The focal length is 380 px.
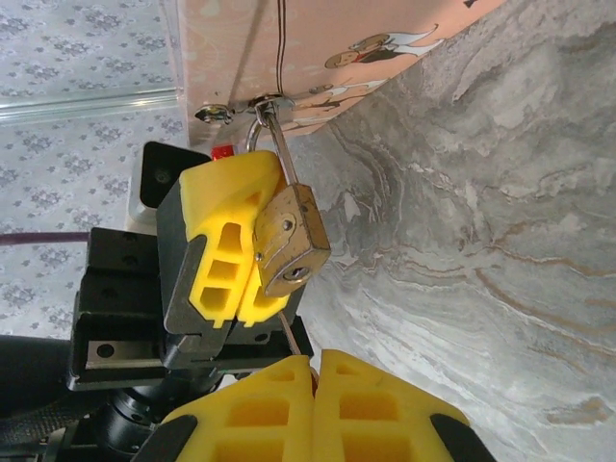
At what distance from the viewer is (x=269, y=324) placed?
0.155 m

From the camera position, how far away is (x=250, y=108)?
0.144 meters

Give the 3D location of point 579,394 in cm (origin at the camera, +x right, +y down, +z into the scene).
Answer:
(7.6, 4.6, 10.4)

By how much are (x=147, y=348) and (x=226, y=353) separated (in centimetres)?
3.2

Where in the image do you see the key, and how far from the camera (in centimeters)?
[287,332], 15.9 centimeters

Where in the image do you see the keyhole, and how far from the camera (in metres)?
(300, 273), 0.119 metres

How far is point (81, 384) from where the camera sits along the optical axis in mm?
135

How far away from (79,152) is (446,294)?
0.809 m

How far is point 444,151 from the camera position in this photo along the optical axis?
0.450ft

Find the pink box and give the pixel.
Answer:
(318, 38)

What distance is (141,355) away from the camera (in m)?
0.149

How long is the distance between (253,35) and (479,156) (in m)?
0.079

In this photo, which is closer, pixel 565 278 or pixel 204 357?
pixel 565 278

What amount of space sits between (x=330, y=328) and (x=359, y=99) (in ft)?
0.673

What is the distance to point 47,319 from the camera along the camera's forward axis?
675 millimetres

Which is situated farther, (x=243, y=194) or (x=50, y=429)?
(x=50, y=429)

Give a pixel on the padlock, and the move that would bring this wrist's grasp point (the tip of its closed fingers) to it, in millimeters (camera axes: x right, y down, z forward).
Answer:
(292,241), offset (-6, -33, 20)

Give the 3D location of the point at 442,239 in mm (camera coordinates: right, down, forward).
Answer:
(53, 3, 149)

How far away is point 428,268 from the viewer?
163 millimetres

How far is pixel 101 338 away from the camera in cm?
14.8

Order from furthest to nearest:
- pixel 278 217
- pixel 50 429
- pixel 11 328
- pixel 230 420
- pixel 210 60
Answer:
pixel 11 328 > pixel 50 429 > pixel 278 217 > pixel 210 60 > pixel 230 420
